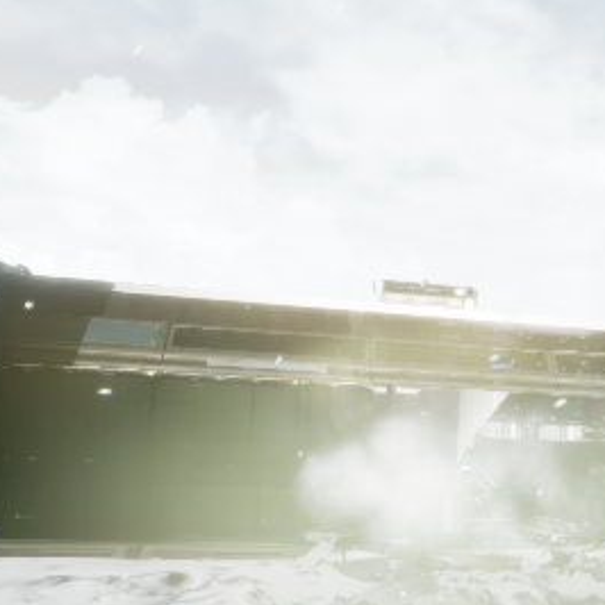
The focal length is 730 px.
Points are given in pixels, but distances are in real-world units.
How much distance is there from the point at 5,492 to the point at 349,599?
6.05 m

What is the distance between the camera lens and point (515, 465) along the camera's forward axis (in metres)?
20.8

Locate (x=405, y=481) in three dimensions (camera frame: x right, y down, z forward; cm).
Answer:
(187, 327, 1272)

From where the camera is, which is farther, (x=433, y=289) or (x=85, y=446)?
(x=433, y=289)

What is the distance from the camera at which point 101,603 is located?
30.8ft

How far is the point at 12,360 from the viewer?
13.1 meters

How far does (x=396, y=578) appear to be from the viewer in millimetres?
10490

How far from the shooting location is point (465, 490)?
39.7 ft

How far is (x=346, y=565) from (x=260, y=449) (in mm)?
2565

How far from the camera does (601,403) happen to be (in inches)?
825

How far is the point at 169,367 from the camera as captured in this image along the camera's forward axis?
43.1ft

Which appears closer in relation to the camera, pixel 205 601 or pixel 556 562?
pixel 205 601

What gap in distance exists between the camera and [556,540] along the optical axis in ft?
39.7

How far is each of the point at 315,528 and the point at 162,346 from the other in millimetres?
4159

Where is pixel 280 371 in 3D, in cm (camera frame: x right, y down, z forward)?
(-30, 131, 1317)

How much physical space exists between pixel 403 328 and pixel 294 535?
16.5ft

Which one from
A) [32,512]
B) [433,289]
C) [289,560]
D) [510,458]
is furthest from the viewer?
[510,458]

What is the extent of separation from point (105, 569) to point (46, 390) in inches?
127

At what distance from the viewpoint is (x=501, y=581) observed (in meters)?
9.46

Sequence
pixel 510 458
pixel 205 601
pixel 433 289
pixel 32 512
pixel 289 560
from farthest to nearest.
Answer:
pixel 510 458 > pixel 433 289 > pixel 32 512 > pixel 289 560 > pixel 205 601

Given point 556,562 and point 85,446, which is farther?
point 85,446

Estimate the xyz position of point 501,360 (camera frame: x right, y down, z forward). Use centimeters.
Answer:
(525, 159, 1846)

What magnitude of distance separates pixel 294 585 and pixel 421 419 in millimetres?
3867
